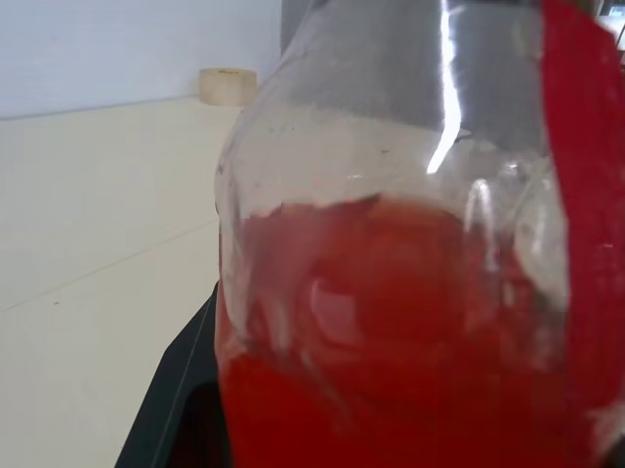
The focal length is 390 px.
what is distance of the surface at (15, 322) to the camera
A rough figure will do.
0.20 m.
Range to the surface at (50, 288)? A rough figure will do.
0.23 m.
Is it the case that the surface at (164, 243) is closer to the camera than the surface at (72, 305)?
No.
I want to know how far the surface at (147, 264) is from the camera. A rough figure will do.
0.25 m.
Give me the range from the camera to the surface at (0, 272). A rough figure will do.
0.24 m.
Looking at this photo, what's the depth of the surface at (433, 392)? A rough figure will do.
0.06 m.
